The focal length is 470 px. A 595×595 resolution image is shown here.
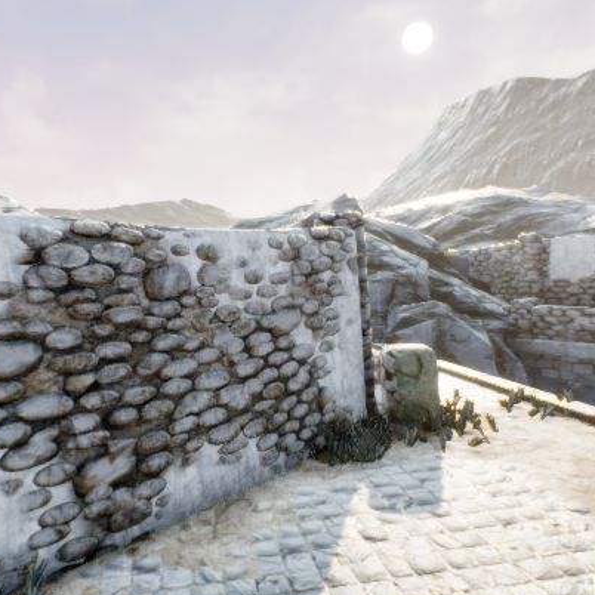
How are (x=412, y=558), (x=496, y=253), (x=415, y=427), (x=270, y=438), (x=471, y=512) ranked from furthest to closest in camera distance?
1. (x=496, y=253)
2. (x=415, y=427)
3. (x=270, y=438)
4. (x=471, y=512)
5. (x=412, y=558)

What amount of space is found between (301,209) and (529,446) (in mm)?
21225

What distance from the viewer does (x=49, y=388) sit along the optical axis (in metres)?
3.74

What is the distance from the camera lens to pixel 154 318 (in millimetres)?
4511

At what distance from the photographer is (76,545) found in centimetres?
390

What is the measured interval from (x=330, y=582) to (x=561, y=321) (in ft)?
43.4

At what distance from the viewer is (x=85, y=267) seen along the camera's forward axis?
399cm

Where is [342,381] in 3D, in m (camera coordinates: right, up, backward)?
(0.59, -1.16, -6.75)

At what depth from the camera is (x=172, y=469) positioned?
15.2 ft

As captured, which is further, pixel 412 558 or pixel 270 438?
pixel 270 438

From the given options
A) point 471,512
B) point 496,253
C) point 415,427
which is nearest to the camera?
point 471,512

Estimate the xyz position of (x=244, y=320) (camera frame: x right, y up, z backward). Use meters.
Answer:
(-0.63, -0.26, -5.41)

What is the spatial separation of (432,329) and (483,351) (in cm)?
147

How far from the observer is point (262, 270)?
18.5 feet

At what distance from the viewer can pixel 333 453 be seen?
20.2 ft

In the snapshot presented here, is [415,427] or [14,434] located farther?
[415,427]

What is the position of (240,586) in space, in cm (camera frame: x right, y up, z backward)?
(-46, -221, -368)

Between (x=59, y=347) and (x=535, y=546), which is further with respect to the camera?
(x=535, y=546)

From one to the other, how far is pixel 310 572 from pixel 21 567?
228 centimetres

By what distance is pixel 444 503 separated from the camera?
4986 mm

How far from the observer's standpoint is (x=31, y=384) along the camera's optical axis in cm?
364

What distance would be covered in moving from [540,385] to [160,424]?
1346cm

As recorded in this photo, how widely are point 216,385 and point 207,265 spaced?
1.30 m
